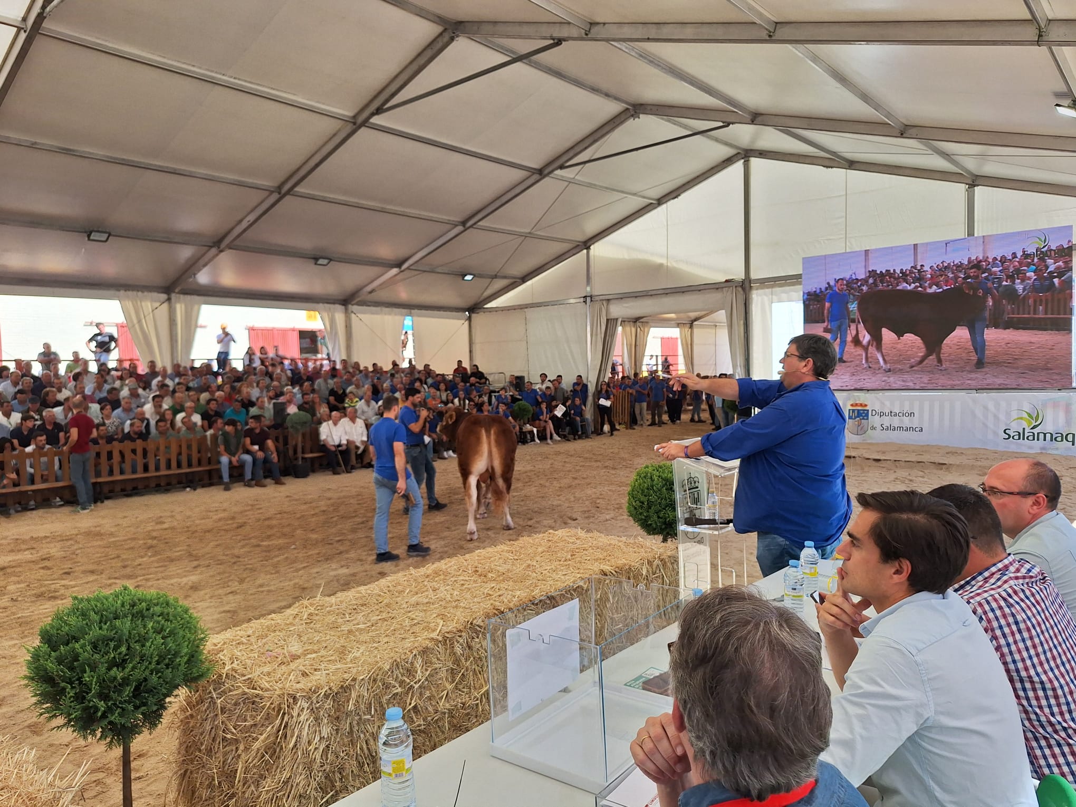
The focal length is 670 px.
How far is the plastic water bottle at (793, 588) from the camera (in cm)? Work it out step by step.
Edge pixels: (796, 559), (796, 613)
True size ≈ 21.4 cm
Size in the image = 613 − 559 = 54 px
Depth = focal length × true size ÷ size in the image = 670 × 21.4 ÷ 54 = 265.5 cm
